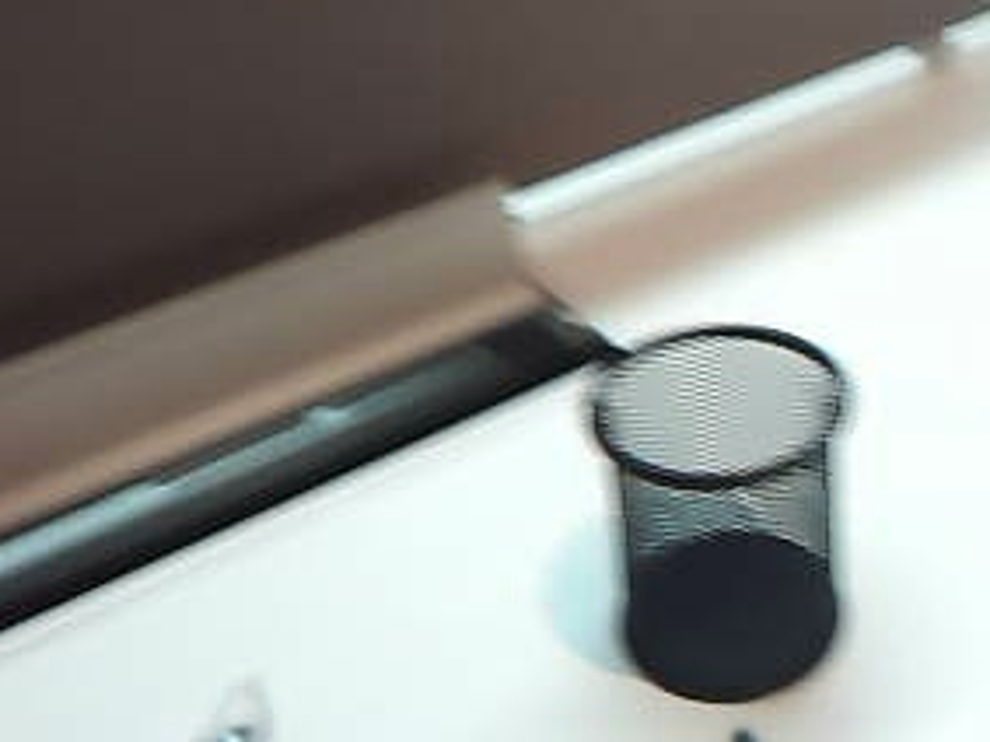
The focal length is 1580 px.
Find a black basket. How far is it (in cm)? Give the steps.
Location: (718, 502)
Edge pixels: (717, 327), (717, 701)
Apparent span = 701 - 327 = 374 px
Physical span ≈ 12.7 cm
Depth = focal length · physical span / apparent span = 1580 · 12.7 / 374 = 53.7 cm
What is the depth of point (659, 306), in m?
0.77
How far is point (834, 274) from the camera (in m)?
0.78
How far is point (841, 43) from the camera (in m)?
0.92
